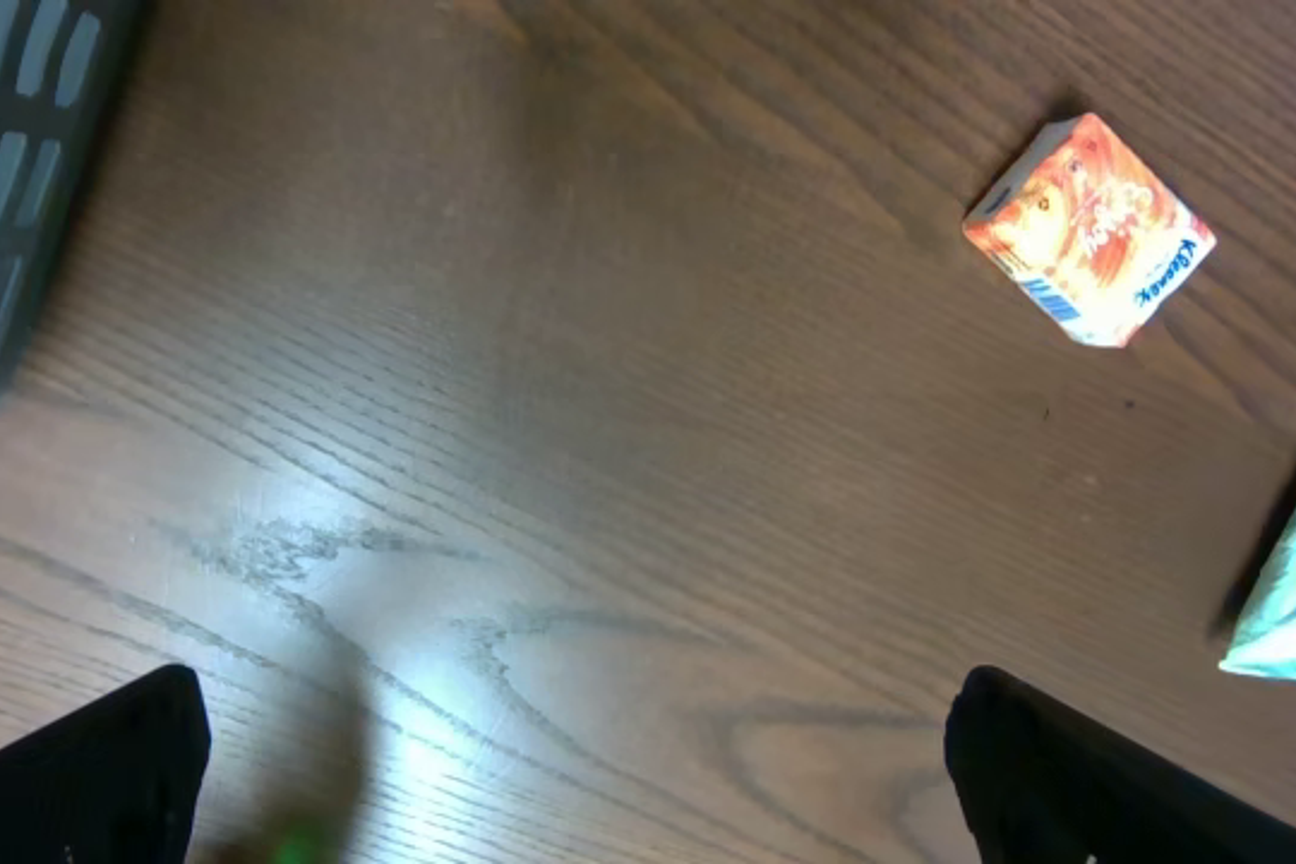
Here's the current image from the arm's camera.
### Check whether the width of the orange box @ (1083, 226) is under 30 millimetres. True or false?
False.

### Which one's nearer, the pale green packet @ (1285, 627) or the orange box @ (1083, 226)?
The orange box.

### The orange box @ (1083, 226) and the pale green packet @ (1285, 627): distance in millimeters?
238 millimetres.

